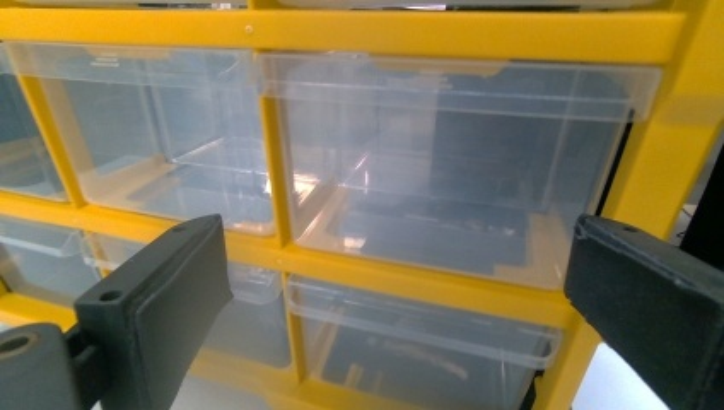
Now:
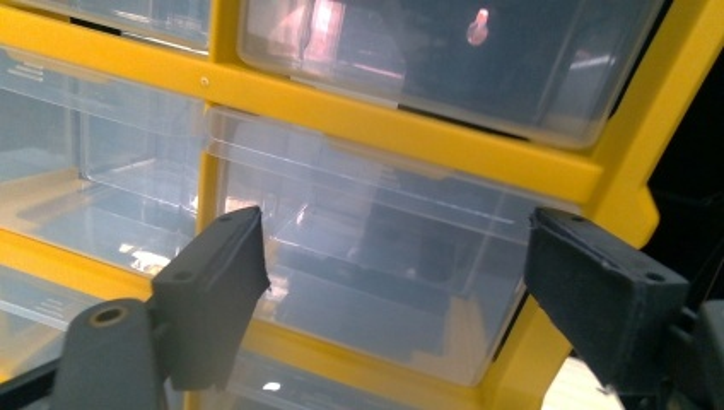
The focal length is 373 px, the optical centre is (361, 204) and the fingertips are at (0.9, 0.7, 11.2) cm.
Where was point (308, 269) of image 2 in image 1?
[379, 210]
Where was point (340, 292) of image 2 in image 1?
[415, 227]
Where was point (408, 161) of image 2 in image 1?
[456, 61]
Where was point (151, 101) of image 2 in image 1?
[207, 62]
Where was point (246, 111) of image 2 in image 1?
[292, 50]
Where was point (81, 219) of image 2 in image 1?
[174, 195]
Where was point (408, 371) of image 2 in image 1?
[494, 283]
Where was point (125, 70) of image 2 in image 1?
[180, 38]
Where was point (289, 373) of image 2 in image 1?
[379, 299]
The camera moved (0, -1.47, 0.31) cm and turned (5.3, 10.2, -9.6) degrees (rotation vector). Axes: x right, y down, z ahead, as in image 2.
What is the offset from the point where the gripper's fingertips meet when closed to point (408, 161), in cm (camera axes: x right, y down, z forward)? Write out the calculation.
In image 1: (456, 61)
Lens distortion: small
With the camera's turn undone = (456, 61) rotated by (-5.3, -10.2, 9.6) degrees = (404, 114)
Parallax in y = 114 − 161 = -47 px
Pixels from centre = 114 − 204 = -90 px
Depth = (focal length × move down − pixels from centre × move ahead) / parallax = (373 × (-1.47) − (-90) × 0.31) / (-47) = (-548.31 − (-27.9)) / (-47) = -520.41 / (-47) = 11.1 cm
Right of the camera = (x − centre x) × depth / focal length = (408 − 361) × 11.1 / 373 = 1.4 cm
Down from the camera = (y − centre y) × depth / focal length = (161 − 204) × 11.1 / 373 = -1.3 cm
Offset = (right, down, depth) − fingertips = (1.4, -1.3, 11.1) − (0.9, 0.7, 11.2) = (0.5, -2.0, -0.1) cm
Between the fingers? no
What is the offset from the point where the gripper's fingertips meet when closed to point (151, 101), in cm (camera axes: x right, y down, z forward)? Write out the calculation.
In image 1: (207, 62)
Lens distortion: small
With the camera's turn undone = (207, 62) rotated by (-5.3, -10.2, 9.6) degrees = (155, 59)
Parallax in y = 59 − 101 = -42 px
Pixels from centre = 59 − 204 = -145 px
Depth = (focal length × move down − pixels from centre × move ahead) / parallax = (373 × (-1.47) − (-145) × 0.31) / (-42) = (-548.31 − (-44.95)) / (-42) = -503.36 / (-42) = 12.0 cm
Right of the camera = (x − centre x) × depth / focal length = (151 − 361) × 12.0 / 373 = -6.8 cm
Down from the camera = (y − centre y) × depth / focal length = (101 − 204) × 12.0 / 373 = -3.3 cm
Offset = (right, down, depth) − fingertips = (-6.8, -3.3, 12.0) − (0.9, 0.7, 11.2) = (-7.7, -4.0, 0.8) cm
Between the fingers? no
